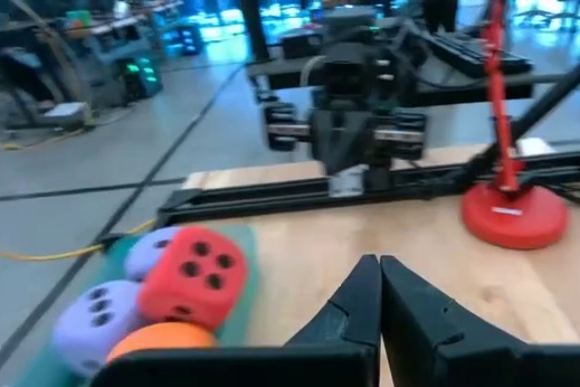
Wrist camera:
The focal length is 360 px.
Can the hand, opened 20 centimetres, get around the red die at (x=192, y=286)? Reply YES or NO. YES
Guess how far the red die at (x=192, y=286) is from the lens. (Unit: cm) Round it. 33 centimetres
